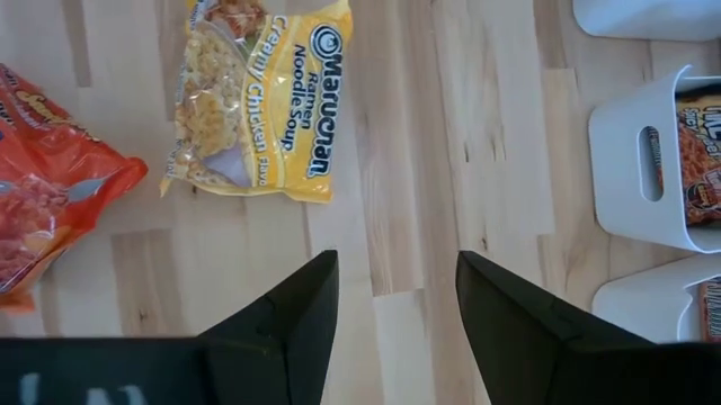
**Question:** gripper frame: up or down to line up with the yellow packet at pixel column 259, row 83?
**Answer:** In the gripper's own frame, pointing straight at the yellow packet at pixel column 259, row 83 requires the gripper to move up.

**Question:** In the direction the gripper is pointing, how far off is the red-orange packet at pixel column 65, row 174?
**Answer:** In the pointing direction, the distance still to close between the jaws and the red-orange packet at pixel column 65, row 174 is 96 millimetres.

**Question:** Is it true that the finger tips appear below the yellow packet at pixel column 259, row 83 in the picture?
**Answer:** Yes.

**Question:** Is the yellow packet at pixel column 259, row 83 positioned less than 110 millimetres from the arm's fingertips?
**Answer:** no

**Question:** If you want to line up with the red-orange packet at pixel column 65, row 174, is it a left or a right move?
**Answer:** From the hand's current position, the red-orange packet at pixel column 65, row 174 is to the left.

